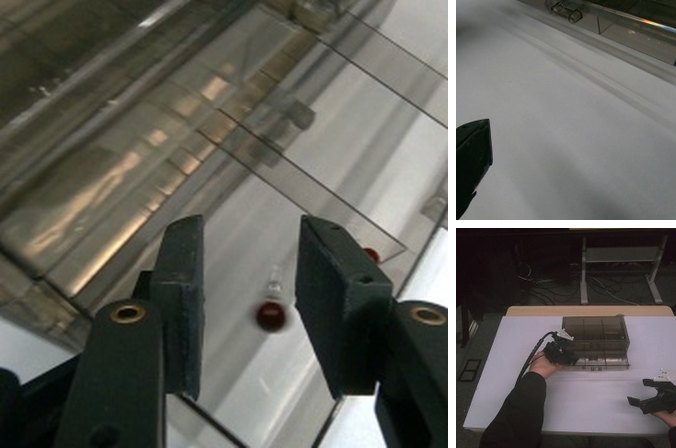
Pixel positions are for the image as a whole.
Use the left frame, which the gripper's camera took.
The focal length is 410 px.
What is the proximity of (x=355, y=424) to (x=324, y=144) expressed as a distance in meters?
0.123

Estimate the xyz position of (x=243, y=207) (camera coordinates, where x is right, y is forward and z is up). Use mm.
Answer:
(8, 179, 7)

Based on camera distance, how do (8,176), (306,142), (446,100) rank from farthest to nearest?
(446,100)
(306,142)
(8,176)

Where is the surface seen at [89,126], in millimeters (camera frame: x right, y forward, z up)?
(-22, 65, 16)

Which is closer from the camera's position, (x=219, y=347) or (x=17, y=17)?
(x=219, y=347)

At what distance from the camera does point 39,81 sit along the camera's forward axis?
0.190 meters

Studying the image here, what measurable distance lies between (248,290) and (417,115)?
133mm

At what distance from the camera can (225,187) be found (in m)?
0.179

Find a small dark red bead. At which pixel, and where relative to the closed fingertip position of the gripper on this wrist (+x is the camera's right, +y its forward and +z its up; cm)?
[271, 316], offset (1.2, 5.0, -3.0)

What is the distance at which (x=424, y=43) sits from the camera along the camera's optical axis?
0.236 metres

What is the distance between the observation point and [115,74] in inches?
2.70

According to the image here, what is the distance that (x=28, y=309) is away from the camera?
84mm

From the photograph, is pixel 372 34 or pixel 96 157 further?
pixel 372 34

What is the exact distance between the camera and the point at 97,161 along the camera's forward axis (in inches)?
2.96

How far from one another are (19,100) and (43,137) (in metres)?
0.147

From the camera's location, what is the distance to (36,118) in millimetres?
62

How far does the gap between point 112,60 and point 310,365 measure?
133mm

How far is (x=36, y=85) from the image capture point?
189 mm
